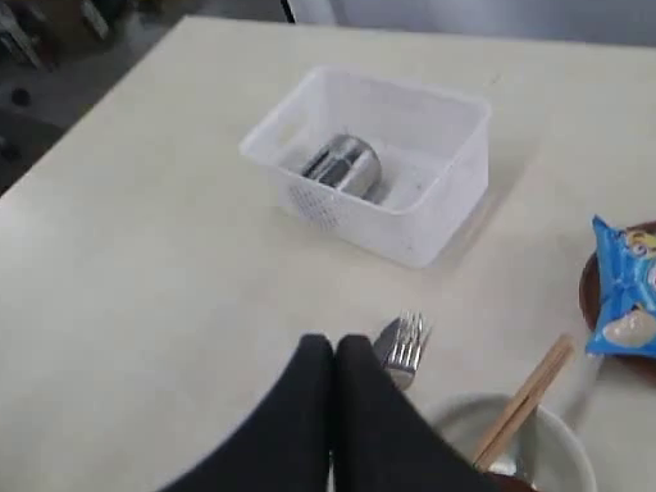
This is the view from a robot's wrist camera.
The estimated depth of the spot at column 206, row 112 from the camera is 86.8 cm.
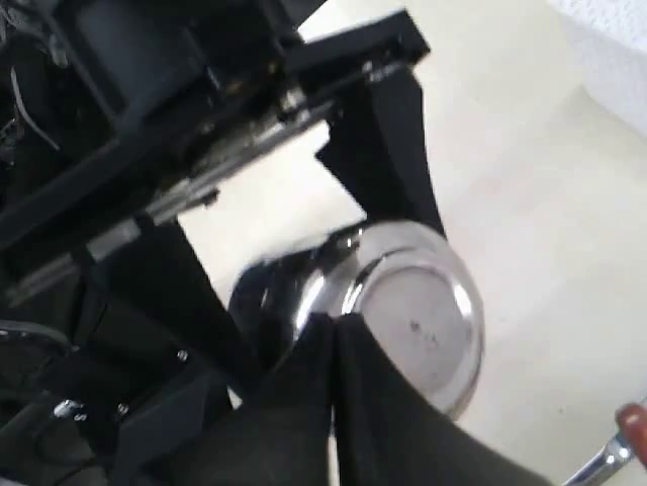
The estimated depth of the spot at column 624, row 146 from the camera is 36.3 cm.
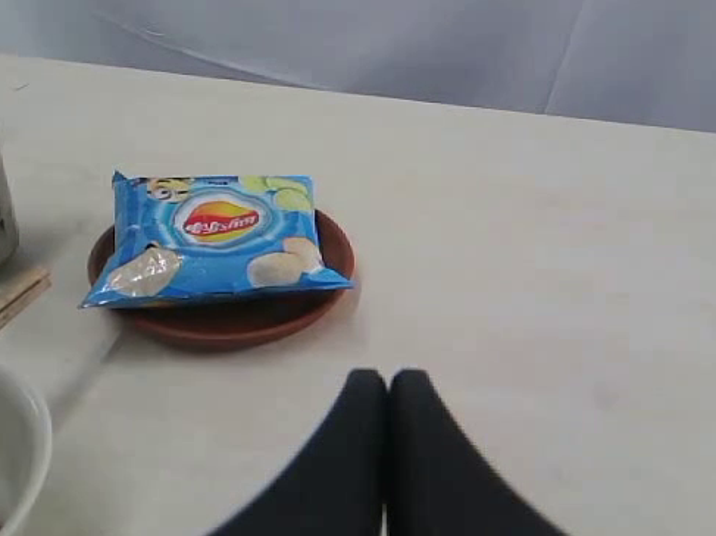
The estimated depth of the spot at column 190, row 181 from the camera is 42.7 cm.
